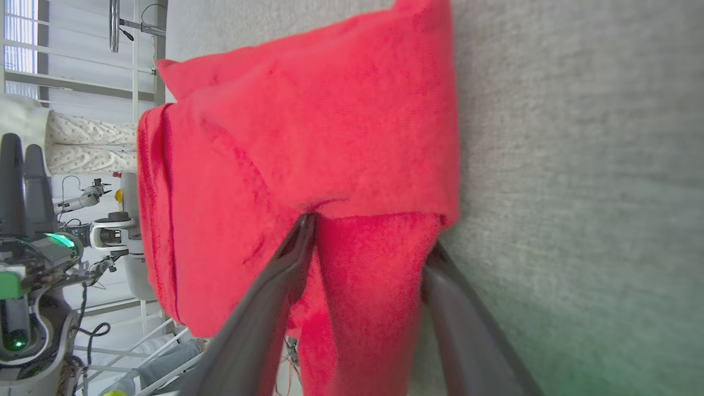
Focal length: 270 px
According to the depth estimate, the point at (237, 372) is 5.5 centimeters from the camera.
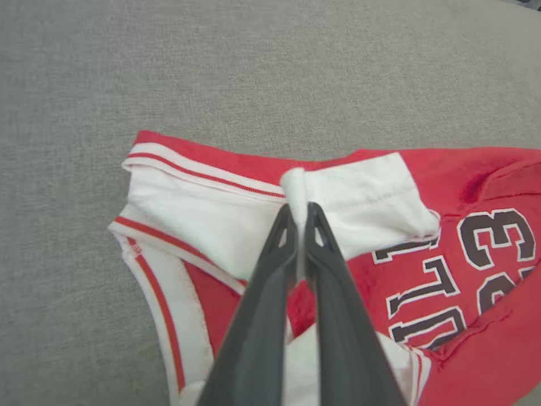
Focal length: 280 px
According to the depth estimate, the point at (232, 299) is 15.0 centimeters from the camera.
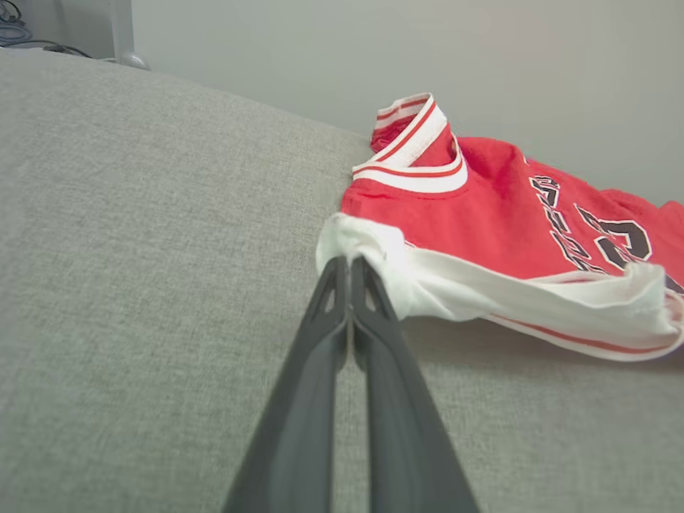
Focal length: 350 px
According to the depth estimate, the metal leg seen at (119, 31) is 46.5 centimeters from the camera.
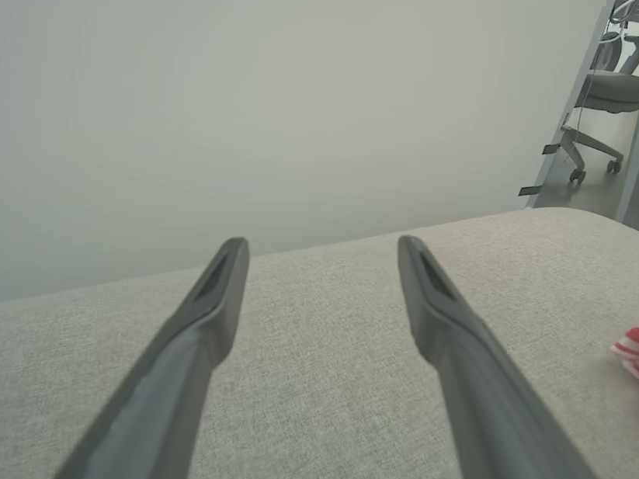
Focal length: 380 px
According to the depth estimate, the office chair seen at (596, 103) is 158.9 centimeters from the camera.
